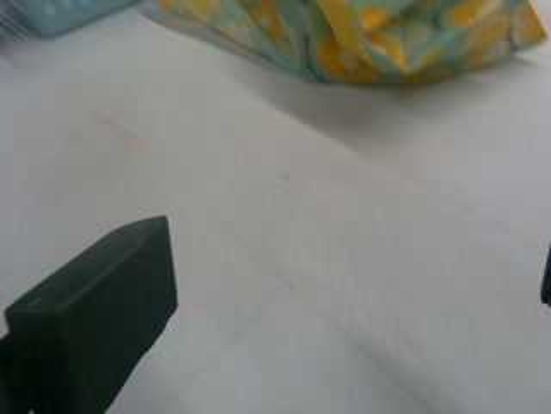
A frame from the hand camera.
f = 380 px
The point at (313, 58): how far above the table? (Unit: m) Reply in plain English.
Its height is 0.018 m.
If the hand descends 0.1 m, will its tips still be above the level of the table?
no
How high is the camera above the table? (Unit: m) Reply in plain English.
The camera is at 0.160 m.
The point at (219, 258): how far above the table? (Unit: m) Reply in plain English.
Its height is 0.000 m.
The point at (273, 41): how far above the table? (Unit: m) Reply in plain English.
Its height is 0.016 m.
